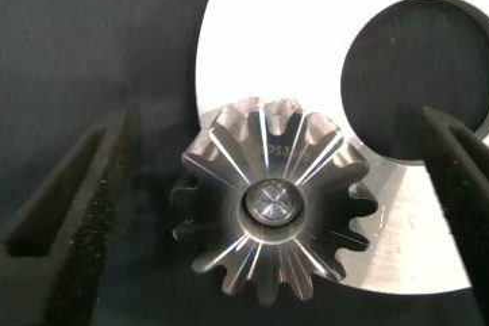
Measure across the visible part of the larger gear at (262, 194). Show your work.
Physical size ≈ 4.5 cm
Endpoints: (194, 140), (335, 252)
Apparent size = sqrt((335 - 194)^2 + (252 - 140)^2) = 180 px
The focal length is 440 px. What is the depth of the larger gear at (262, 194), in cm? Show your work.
Depth = focal length * physical size / apparent size = 440 * 4.5 / 180 = 11.0 cm
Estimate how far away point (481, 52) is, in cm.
13.1
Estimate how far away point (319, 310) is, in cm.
15.2
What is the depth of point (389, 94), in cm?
13.4
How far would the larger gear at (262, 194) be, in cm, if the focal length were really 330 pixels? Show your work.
Depth = focal length * physical size / apparent size = 330 * 4.5 / 180 = 8.2 cm
